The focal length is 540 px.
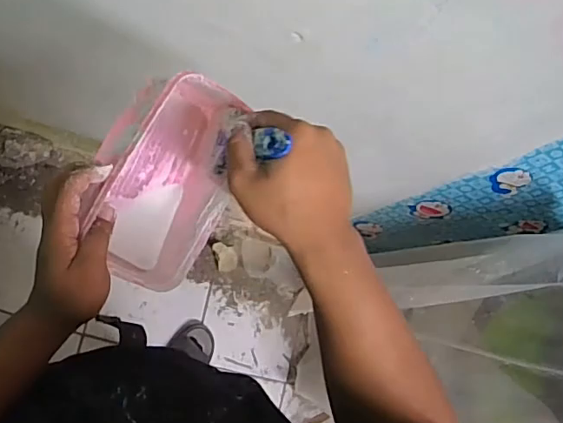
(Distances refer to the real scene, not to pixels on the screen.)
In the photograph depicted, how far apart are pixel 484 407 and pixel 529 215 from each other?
475 mm

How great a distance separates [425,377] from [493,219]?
97.2cm

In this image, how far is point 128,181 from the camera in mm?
488

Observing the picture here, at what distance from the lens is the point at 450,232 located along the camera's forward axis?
4.513 ft

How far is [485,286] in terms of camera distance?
3.213 ft

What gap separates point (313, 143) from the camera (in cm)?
37.9

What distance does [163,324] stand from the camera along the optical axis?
1.399 metres

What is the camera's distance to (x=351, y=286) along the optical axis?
380mm

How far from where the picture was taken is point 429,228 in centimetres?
138.5

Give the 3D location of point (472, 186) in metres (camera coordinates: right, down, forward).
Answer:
(0.428, -0.050, 1.126)

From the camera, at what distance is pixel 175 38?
31.91 inches

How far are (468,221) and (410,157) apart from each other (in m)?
0.313

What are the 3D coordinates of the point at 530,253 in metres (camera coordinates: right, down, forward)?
(0.498, 0.079, 0.964)

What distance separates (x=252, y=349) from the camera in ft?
4.929

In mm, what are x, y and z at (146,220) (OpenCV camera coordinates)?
(-130, 9, 501)
